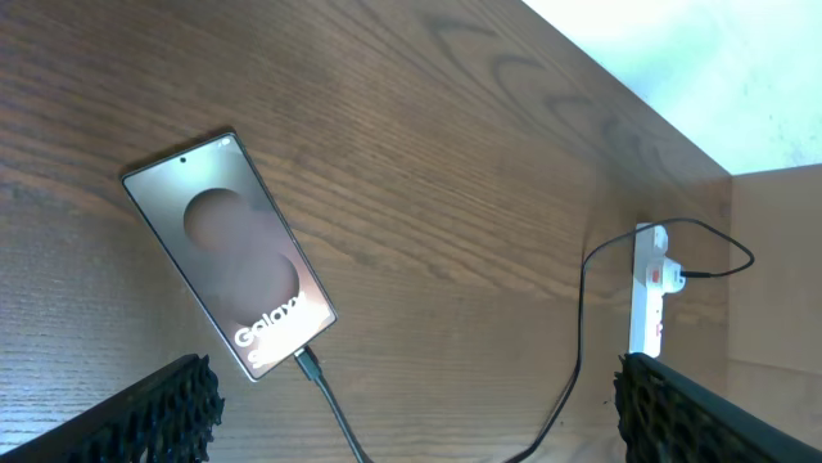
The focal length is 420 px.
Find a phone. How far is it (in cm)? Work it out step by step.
Pixel: (201, 197)
Edge pixels: (176, 154), (291, 354)
Span in pixels = √((291 − 176)² + (354 − 154)²) = 231 px
Physical span ≈ 16.0 cm
Depth = focal length × physical span / span in pixels = 420 × 16.0 / 231 = 29.1 cm
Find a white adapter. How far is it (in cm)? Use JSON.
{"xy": [658, 272], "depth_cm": 60.7}
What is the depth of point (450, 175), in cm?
42.7
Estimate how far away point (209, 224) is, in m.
0.28
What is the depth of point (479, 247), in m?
0.45
